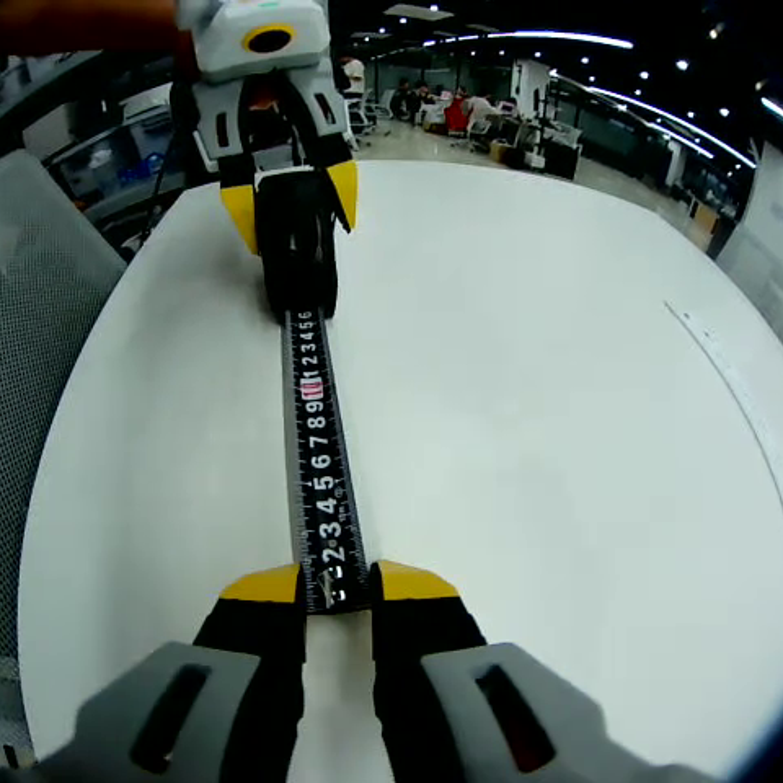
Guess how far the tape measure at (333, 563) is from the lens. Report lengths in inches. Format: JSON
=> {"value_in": 4.5}
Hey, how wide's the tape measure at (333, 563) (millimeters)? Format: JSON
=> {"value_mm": 24}
